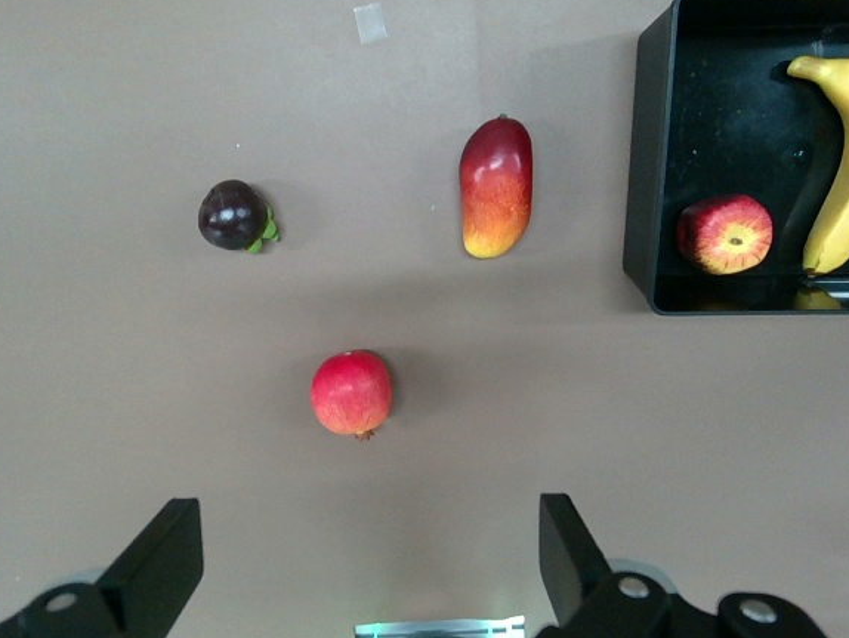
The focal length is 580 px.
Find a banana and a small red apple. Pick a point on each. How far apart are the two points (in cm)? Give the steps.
Banana: pixel (846, 215), depth ~ 49.5 cm
Small red apple: pixel (725, 230), depth ~ 47.5 cm
Offset across the image ~ 11.9 cm
Depth offset = 49.5 - 47.5 = 2.0 cm
Straight-line distance = sqrt(offset across the image**2 + depth offset**2) = sqrt(11.9**2 + 2.0**2) = 12.1 cm
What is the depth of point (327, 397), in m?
0.522
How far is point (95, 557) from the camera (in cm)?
65.6
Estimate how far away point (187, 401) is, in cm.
60.1
